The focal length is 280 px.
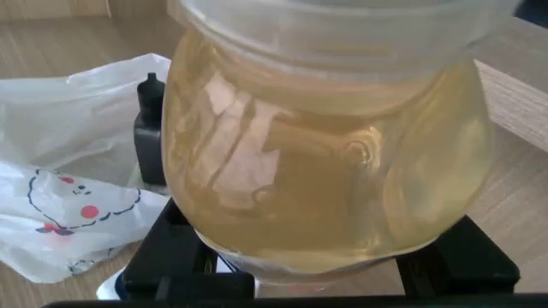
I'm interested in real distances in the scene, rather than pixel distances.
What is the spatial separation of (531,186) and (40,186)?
0.481m

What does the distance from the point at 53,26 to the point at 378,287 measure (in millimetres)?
786

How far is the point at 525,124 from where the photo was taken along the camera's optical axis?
154mm

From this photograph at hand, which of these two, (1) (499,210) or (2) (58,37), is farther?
(2) (58,37)

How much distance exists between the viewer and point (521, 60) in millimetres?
178

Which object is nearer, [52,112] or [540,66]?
[540,66]

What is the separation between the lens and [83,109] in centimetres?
37.2

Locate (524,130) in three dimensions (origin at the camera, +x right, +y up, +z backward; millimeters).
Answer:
(141, 13, -154)

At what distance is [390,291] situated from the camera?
1.030 ft

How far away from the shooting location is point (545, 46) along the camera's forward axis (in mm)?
219

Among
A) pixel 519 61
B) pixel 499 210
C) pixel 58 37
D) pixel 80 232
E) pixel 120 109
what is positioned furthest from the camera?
pixel 58 37

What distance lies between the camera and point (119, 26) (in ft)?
2.170

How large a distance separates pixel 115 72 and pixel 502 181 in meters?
0.508

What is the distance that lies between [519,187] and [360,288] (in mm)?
206

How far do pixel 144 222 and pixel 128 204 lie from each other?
0.024m

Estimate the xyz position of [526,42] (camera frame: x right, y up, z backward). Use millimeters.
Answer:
(199, 87, -217)

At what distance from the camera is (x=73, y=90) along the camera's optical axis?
0.365 meters

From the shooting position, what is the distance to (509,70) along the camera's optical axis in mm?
159

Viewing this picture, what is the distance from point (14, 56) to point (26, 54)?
0.060ft

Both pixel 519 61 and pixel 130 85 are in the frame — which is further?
pixel 130 85

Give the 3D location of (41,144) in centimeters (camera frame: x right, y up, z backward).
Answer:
(-29.4, 1.1, -35.1)

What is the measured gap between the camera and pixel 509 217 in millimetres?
314

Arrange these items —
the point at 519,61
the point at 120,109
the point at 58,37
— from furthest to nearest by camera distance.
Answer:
1. the point at 58,37
2. the point at 120,109
3. the point at 519,61
